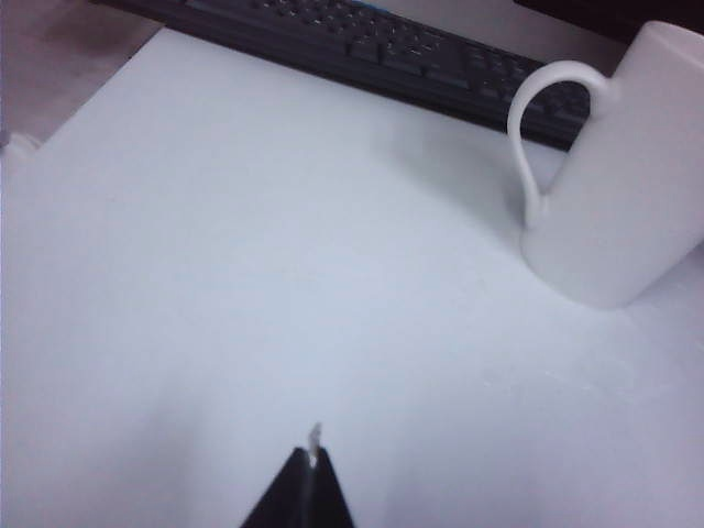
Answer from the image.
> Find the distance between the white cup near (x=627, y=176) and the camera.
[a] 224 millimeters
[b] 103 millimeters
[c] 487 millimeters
a
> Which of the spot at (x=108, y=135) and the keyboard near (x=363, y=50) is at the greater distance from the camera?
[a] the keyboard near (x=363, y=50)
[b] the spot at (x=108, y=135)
a
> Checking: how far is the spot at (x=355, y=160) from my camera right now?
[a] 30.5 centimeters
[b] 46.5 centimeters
a
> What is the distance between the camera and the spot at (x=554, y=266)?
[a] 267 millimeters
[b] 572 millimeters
a
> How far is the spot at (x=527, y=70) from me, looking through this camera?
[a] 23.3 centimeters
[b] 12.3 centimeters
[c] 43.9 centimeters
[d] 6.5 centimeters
c
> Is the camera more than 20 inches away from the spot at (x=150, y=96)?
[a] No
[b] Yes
a
